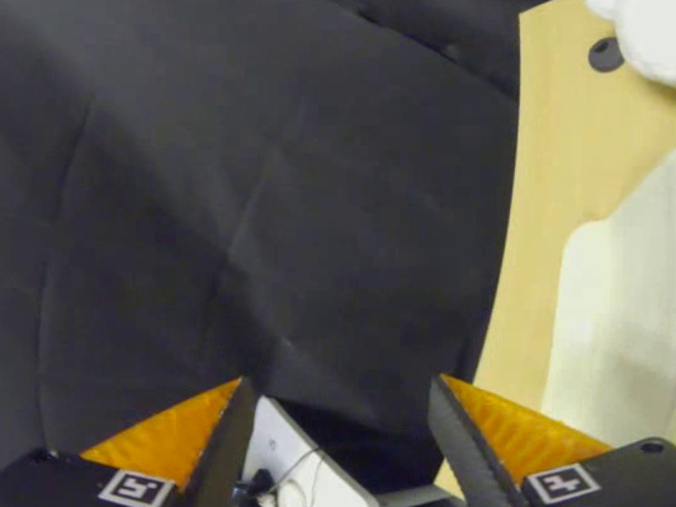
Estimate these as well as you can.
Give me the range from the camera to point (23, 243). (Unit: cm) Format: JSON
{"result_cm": 56.8}
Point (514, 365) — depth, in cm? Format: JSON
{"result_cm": 43.9}
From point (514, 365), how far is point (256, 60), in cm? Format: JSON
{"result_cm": 68.5}
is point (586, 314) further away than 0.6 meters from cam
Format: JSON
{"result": false}
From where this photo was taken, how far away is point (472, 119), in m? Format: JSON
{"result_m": 0.812}
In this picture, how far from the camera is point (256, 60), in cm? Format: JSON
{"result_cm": 64.3}
